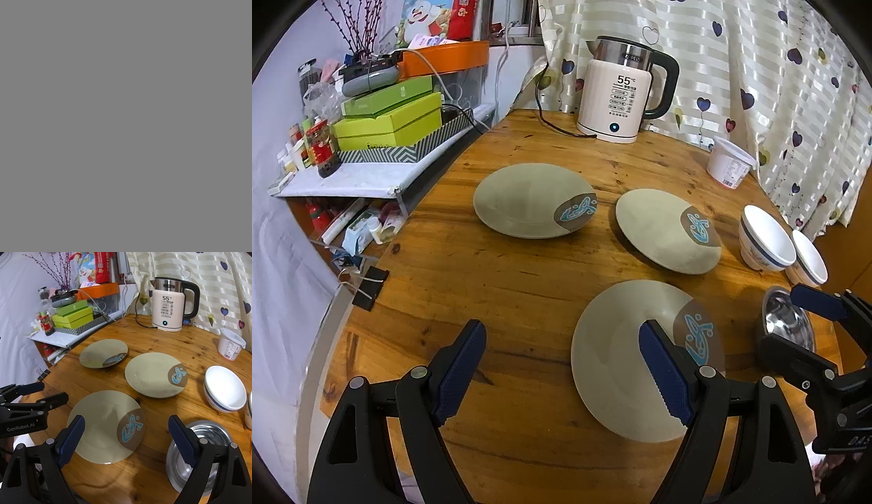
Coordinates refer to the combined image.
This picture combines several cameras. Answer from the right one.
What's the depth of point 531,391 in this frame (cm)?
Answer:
16.2 cm
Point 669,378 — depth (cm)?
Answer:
7.7 cm
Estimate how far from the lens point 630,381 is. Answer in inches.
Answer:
6.6 in
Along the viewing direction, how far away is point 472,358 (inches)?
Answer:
3.6 in
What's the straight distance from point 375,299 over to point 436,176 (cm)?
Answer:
32.9 cm
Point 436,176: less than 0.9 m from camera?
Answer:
yes
